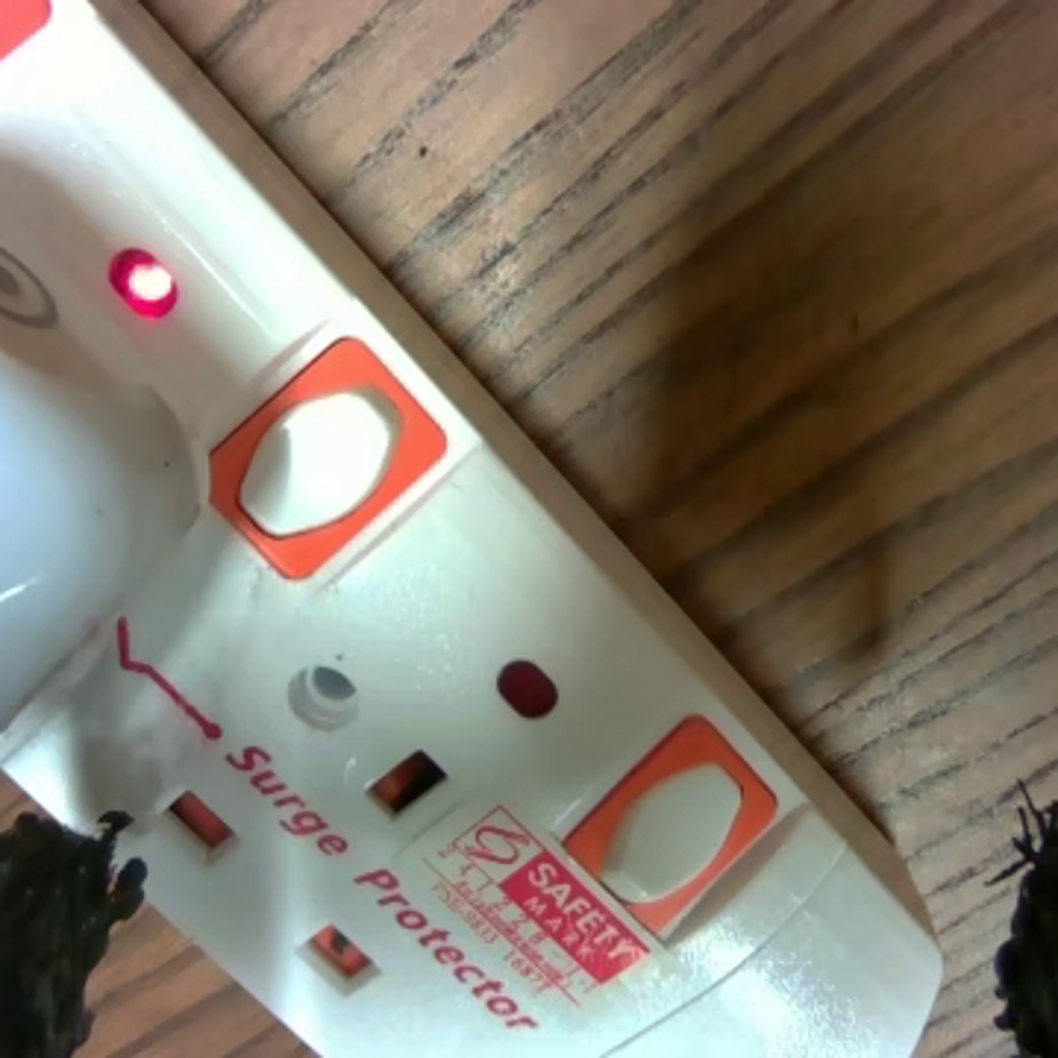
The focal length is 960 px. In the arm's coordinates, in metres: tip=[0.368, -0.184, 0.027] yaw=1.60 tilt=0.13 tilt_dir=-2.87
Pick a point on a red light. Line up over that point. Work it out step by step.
Red light: at (142, 277)
Spot straight below the gripper: (569, 824)
Gap right in the picture ≈ -0.040 m
Gap up in the picture ≈ 0.057 m
Picture right, in the arm's axes = (cos(yaw), sin(yaw)) = (cos(1.60), sin(1.60)) = (-0.029, 1.000)
Picture up, in the arm's axes = (-sin(yaw), cos(yaw)) = (-1.000, -0.029)
Move = gap right × picture right + gap up × picture up = -0.040 × (-0.029, 1.000) + 0.057 × (-1.000, -0.029) = (-0.056, -0.042) m
Goal = tip + move = (0.368, -0.184) + (-0.056, -0.042) = (0.312, -0.226) m
Distance to move = √((-0.056)² + (-0.042)²) = 0.070 m
Already lined up (within 0.02 m)? 0.070 ≥ 0.02, so no
